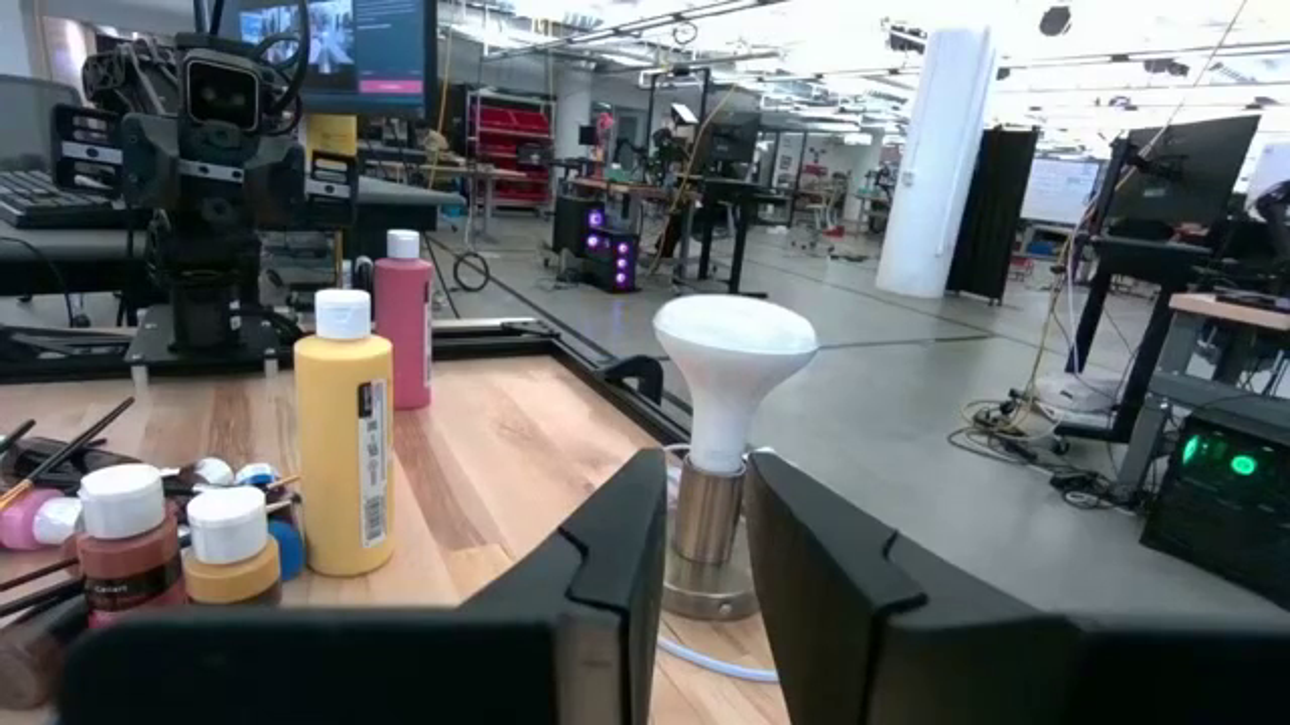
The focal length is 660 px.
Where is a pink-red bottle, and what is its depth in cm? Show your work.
Location: (406, 270)
Edge pixels: (404, 230), (404, 407)
Apparent span = 407 - 230 = 177 px
True span: about 16.4 cm
Depth = focal length * true span / apparent span = 660 * 16.4 / 177 = 61.2 cm
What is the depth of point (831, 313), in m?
5.423
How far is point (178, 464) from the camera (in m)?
0.471
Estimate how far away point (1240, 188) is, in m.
2.679
